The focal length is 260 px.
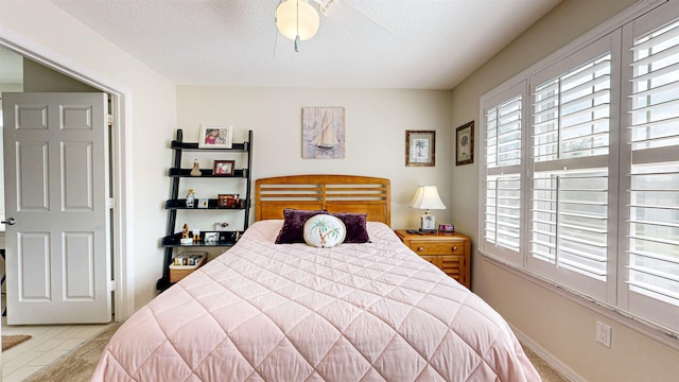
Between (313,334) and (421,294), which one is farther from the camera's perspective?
(421,294)

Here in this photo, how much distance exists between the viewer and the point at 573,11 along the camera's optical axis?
1.66 meters

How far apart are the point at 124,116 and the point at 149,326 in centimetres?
218

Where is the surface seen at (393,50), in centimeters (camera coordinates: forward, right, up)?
(233, 47, 124)

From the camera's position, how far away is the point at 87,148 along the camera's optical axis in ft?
7.61

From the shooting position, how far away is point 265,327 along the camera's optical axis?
105cm

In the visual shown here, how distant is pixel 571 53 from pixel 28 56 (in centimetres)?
345

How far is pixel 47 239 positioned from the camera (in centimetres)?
229

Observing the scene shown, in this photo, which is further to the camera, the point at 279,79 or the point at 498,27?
the point at 279,79

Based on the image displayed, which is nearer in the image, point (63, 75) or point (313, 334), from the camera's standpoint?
point (313, 334)

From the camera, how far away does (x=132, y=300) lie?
2508mm

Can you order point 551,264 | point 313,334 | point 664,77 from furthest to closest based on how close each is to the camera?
point 551,264
point 664,77
point 313,334

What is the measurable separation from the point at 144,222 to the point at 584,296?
3.63 metres

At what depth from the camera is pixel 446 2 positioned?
1.72 meters

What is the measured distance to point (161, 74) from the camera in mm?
2871

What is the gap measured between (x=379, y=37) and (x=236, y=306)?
2.14 metres

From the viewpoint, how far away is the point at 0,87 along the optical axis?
3.14 meters

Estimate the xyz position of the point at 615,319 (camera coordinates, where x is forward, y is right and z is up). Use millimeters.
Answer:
(1423, 1492, -696)

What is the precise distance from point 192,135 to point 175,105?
0.39 m

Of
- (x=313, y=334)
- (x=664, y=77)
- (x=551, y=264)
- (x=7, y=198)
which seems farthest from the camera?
(x=7, y=198)

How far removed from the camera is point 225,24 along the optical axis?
77.9 inches

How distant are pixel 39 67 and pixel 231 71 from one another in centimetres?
166

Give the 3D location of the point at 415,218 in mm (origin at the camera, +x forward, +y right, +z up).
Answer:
(3295, 948, -338)
